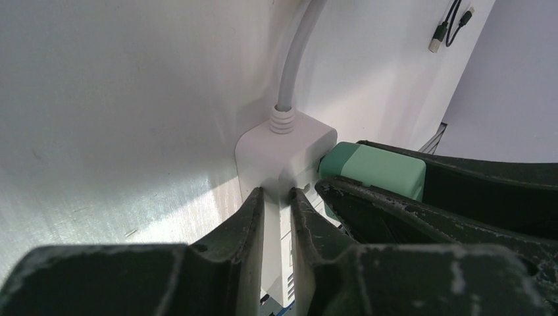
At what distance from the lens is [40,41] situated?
7.1cm

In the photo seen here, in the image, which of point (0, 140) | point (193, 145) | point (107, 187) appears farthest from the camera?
point (193, 145)

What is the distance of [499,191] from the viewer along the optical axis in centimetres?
12.3

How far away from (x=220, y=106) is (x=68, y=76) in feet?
0.188

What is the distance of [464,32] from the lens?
1.284ft

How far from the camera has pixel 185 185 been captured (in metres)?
0.130

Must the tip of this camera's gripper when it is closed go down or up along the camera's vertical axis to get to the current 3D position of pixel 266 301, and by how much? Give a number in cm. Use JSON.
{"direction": "down", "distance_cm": 11.8}

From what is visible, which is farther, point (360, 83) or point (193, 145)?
point (360, 83)

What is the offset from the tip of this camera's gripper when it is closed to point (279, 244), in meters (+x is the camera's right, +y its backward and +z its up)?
(0.001, -0.011, -0.031)

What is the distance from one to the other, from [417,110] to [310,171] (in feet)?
0.998

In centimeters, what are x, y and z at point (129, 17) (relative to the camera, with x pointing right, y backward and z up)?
(-4.5, -8.4, 4.2)

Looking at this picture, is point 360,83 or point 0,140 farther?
point 360,83

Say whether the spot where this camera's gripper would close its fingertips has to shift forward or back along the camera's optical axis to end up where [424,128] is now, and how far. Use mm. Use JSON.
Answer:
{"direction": "forward", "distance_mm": 326}

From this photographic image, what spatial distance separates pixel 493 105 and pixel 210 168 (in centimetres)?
62.1

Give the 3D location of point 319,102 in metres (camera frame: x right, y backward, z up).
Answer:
(0.026, -0.186, 0.037)

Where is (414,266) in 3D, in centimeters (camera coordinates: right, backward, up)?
(1.5, -3.2, -1.2)

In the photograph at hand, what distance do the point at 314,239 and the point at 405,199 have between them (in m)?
0.058

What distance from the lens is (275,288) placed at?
192 mm

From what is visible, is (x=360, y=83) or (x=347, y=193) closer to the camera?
(x=347, y=193)

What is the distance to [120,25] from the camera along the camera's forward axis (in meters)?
0.083

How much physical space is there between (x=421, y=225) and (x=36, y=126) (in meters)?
0.131

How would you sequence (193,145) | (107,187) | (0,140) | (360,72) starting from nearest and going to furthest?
(0,140), (107,187), (193,145), (360,72)

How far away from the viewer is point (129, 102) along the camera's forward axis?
0.311ft

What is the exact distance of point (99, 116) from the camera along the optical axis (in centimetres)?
9.0

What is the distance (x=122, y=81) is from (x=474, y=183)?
0.148m

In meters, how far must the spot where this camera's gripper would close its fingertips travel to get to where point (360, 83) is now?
0.123

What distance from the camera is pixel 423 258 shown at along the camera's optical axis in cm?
3.3
